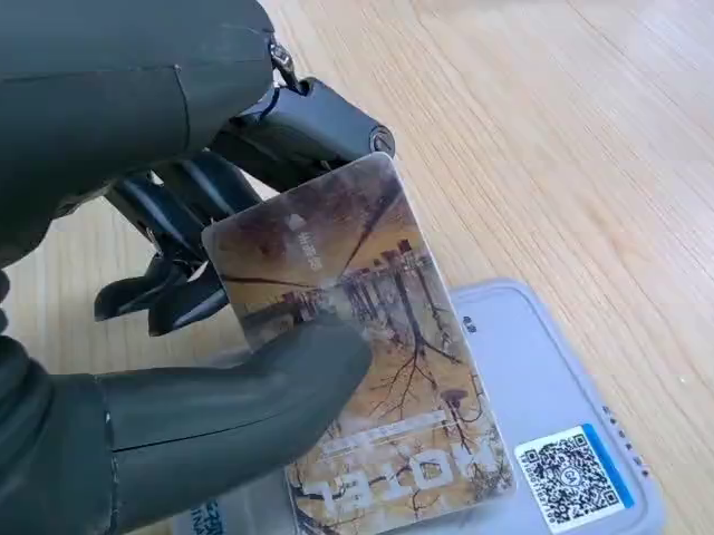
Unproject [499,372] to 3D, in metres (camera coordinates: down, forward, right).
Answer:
(0.041, 0.184, 0.055)

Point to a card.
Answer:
(359, 324)

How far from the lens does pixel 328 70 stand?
294 mm

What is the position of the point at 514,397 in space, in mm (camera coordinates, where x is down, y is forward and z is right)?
(49, 179, 59)

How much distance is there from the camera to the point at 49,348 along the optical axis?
0.182 metres

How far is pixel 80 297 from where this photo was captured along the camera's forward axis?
0.637 ft

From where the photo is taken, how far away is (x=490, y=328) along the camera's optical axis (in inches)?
7.71

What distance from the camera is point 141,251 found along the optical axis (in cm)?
20.8

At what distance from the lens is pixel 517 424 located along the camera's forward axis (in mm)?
172

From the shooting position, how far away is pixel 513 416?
0.174 meters

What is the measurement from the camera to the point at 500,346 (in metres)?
0.192
